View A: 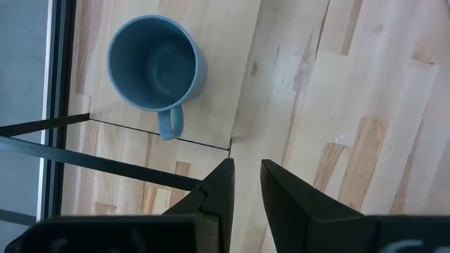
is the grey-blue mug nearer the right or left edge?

left

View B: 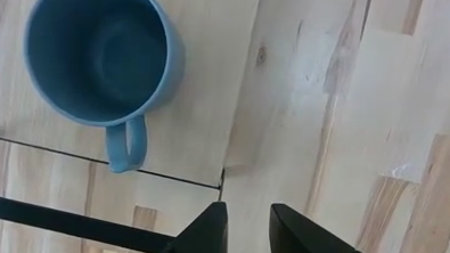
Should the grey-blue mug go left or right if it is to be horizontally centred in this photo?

right

